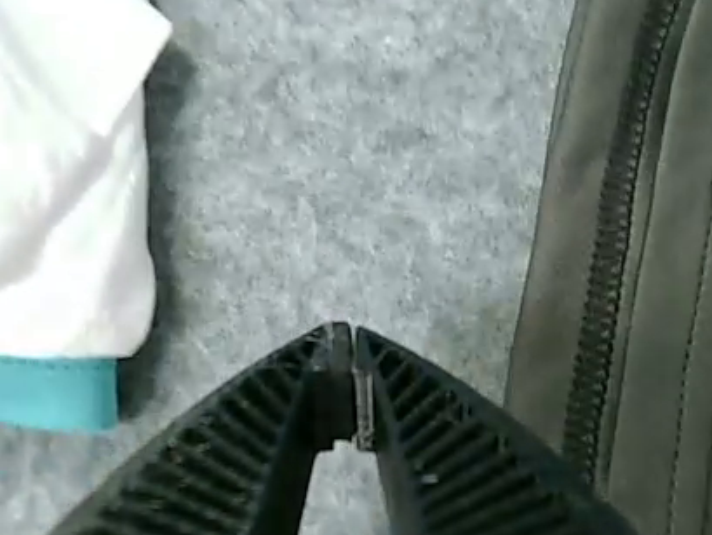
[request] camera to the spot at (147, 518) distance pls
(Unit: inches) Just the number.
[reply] 4
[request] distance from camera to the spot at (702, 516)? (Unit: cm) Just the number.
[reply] 15
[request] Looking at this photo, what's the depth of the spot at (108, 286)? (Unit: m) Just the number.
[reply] 0.15
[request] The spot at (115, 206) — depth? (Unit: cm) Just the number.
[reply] 15
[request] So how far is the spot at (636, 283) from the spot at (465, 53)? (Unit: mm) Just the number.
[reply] 58
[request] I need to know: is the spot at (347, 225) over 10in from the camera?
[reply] no
